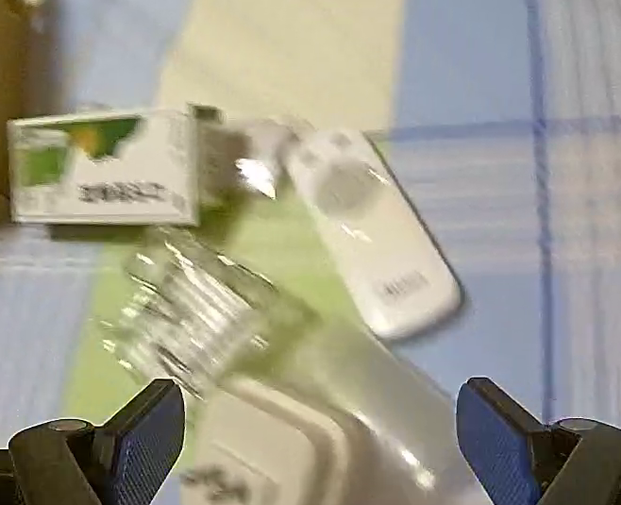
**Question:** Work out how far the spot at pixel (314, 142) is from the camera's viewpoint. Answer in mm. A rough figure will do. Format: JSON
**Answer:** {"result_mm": 349}

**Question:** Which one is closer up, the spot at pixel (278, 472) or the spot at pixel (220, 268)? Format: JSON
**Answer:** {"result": "spot at pixel (278, 472)"}

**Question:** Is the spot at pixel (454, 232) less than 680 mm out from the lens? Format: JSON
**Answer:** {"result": true}

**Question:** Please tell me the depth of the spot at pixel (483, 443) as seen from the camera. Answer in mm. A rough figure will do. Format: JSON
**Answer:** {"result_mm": 115}

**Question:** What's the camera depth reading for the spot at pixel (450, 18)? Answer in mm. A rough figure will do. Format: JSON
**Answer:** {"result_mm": 383}

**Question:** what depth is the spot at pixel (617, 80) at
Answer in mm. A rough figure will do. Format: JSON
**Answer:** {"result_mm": 332}

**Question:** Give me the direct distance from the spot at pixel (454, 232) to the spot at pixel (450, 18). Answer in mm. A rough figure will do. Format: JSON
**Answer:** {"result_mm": 140}

